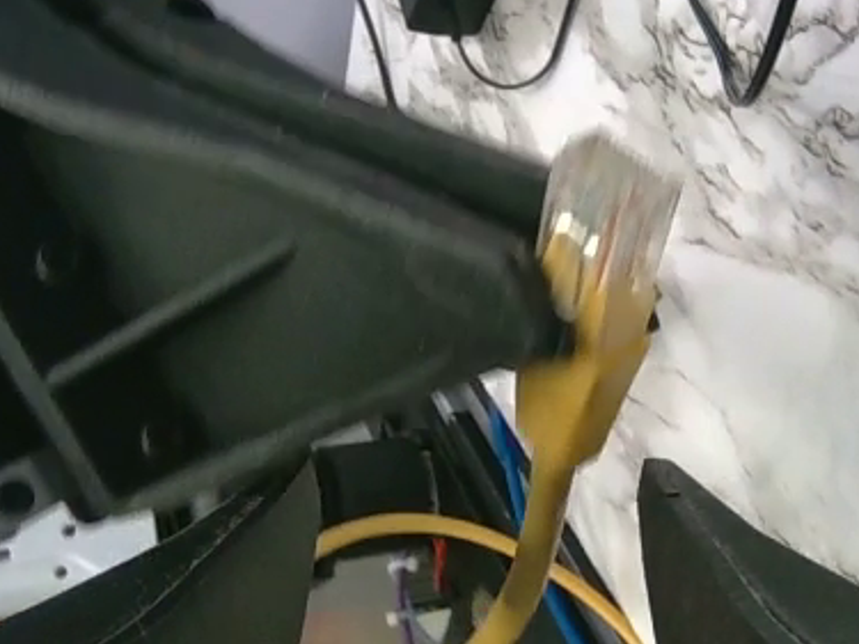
- fingertips to the yellow plug seen at <603, 228> under 0.1 m? (Y/N)
- Y
